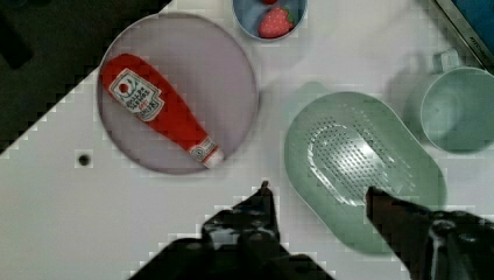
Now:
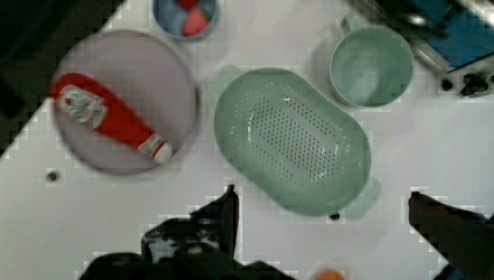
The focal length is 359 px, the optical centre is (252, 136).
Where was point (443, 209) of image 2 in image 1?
on the gripper
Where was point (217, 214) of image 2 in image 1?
on the gripper
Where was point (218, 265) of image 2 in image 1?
on the gripper
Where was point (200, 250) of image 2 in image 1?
on the gripper
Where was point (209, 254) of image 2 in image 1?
on the gripper
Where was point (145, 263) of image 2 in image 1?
on the gripper
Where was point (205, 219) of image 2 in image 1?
on the gripper
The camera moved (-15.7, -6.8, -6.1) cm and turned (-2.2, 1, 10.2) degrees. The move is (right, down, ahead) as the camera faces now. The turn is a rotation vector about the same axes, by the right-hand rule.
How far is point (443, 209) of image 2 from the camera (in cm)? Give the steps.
Same point in image 1: it moves with the camera, so can't triangulate
Estimated depth ≈ 14.5 cm
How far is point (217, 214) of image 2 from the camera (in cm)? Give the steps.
Same point in image 1: it moves with the camera, so can't triangulate
Estimated depth ≈ 12.9 cm
